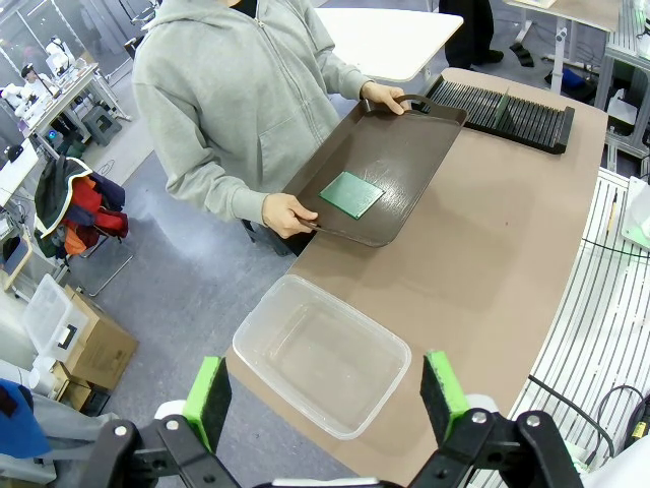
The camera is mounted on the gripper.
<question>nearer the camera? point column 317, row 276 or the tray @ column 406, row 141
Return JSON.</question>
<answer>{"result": "tray @ column 406, row 141"}</answer>
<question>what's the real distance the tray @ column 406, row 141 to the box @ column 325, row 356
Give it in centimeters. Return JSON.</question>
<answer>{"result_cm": 49.1}</answer>
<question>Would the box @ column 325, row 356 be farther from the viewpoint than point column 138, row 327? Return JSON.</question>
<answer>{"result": false}</answer>
